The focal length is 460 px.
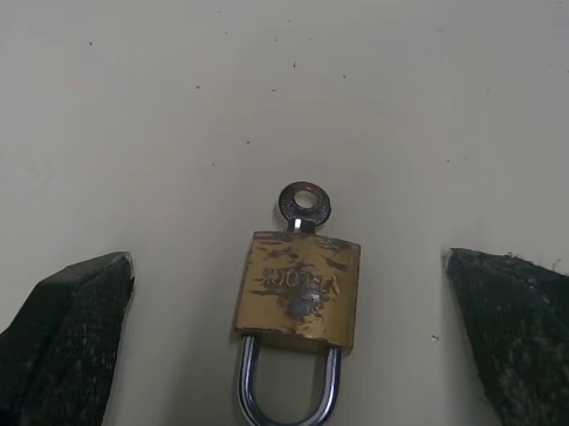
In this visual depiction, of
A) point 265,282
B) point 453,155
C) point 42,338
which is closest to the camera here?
point 42,338

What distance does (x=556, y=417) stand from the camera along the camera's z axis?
0.222 ft

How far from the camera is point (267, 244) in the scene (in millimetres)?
97

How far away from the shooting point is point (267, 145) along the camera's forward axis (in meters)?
0.124

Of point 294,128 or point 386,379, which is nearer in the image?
point 386,379

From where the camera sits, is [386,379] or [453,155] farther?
[453,155]

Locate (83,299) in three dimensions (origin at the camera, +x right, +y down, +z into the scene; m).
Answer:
(-0.033, 0.014, 0.073)

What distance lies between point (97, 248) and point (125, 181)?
0.020 meters

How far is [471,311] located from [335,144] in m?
0.054

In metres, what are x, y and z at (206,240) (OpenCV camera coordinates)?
(-0.019, 0.007, 0.109)

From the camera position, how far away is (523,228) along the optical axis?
11.0 cm

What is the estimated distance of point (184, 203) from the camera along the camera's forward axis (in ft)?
0.377

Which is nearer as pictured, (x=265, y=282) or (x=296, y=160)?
(x=265, y=282)

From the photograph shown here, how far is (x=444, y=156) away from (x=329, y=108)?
0.033 meters

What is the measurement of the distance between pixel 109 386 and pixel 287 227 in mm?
52

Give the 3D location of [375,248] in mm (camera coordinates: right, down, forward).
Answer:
(21, 8, 108)

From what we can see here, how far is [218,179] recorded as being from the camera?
0.389 ft

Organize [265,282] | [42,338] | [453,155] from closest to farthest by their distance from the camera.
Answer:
[42,338] < [265,282] < [453,155]

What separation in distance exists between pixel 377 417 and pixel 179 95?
0.100 meters

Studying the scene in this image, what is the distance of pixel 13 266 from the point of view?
0.349 ft

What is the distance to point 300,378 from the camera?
93 mm

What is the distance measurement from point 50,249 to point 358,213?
76mm

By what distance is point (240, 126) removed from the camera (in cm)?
12.7
